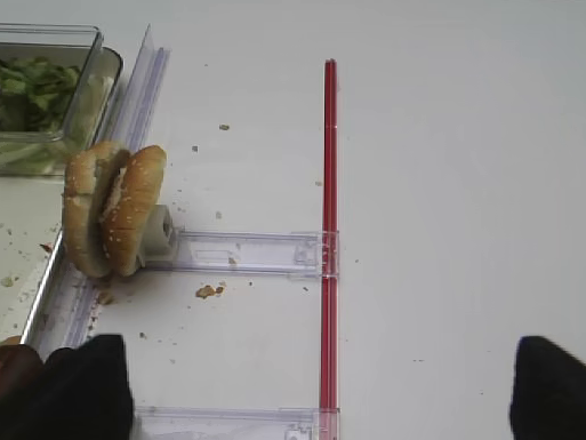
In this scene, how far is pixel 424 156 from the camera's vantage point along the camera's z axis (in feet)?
1.552

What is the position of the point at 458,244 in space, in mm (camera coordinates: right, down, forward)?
(125, 18, 416)

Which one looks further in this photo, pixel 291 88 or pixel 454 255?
pixel 291 88

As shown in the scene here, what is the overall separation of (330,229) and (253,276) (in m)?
0.071

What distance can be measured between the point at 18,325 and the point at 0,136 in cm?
15.0

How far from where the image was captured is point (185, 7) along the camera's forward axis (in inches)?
23.71

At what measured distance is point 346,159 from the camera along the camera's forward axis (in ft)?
1.540

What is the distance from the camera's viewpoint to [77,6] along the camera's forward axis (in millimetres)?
600

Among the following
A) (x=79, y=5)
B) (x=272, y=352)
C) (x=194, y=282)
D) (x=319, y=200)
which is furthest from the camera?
(x=79, y=5)

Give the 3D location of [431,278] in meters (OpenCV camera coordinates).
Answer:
(0.100, 0.042, 0.398)

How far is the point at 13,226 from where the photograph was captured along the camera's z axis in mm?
422

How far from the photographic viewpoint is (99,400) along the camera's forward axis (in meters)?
0.106

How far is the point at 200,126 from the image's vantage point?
19.38 inches

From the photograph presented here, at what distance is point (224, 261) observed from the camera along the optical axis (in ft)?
1.332

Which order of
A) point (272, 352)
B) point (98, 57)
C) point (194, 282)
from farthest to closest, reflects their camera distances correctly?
point (98, 57) → point (194, 282) → point (272, 352)

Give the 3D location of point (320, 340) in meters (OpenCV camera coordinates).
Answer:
(0.018, 0.079, 0.368)

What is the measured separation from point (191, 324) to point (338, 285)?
104mm

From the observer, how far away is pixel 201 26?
58.3 cm

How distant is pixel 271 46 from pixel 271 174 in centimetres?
17.2

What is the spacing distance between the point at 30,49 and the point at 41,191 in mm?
142

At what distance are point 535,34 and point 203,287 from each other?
44.0 cm

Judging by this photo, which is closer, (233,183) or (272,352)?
(272,352)
